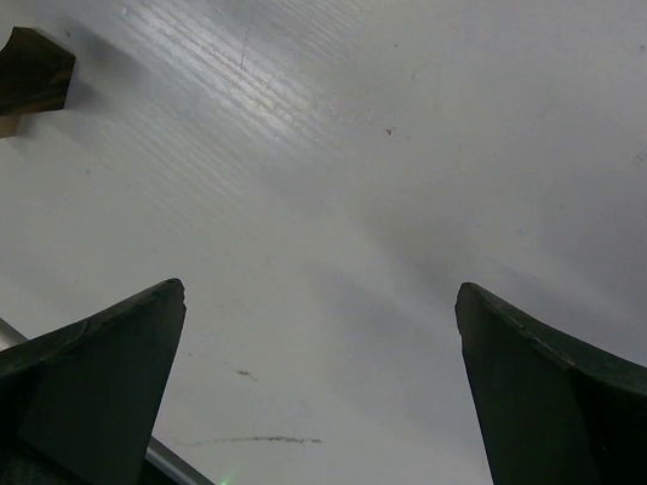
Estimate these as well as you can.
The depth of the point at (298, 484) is 29 centimeters.
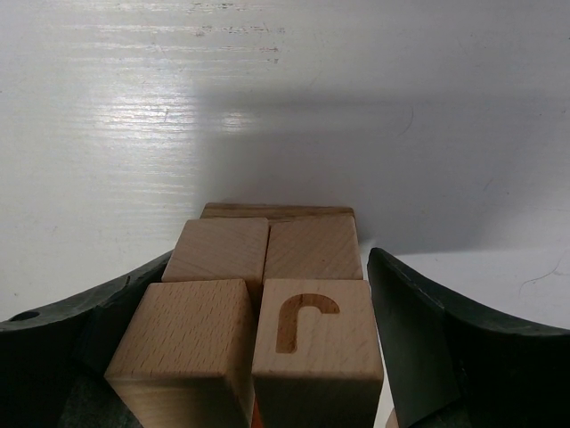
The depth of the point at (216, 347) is 8 centimeters.
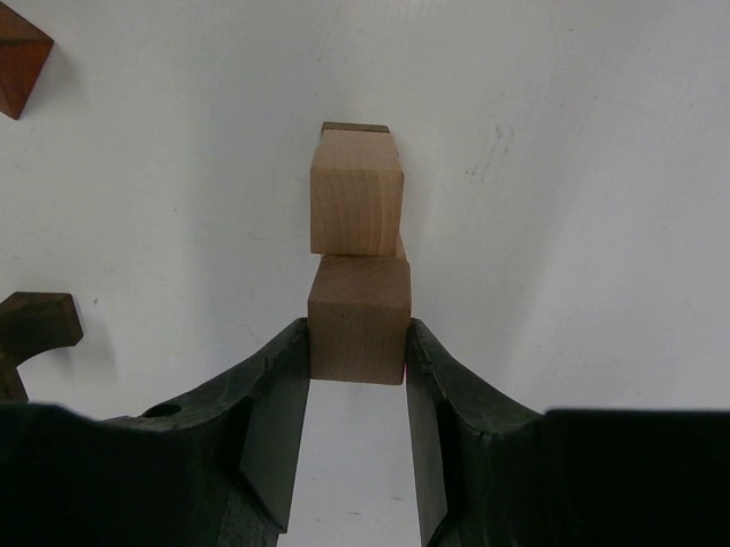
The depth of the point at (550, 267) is 25 centimeters.
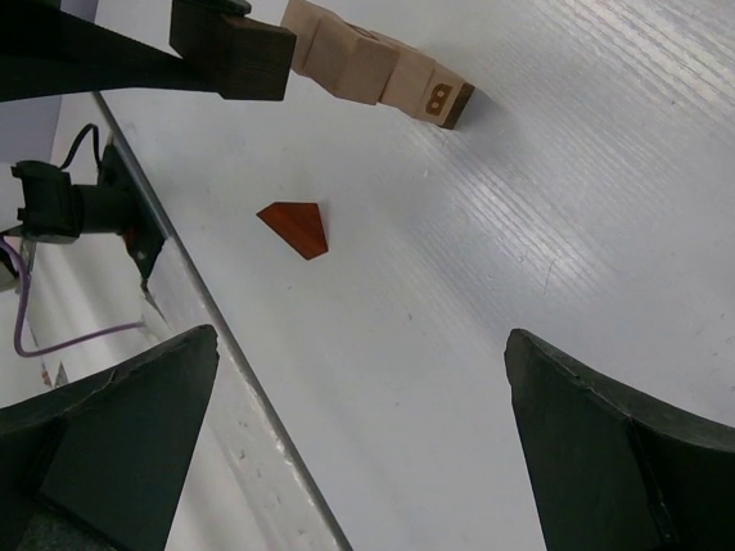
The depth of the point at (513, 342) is 14 centimeters.
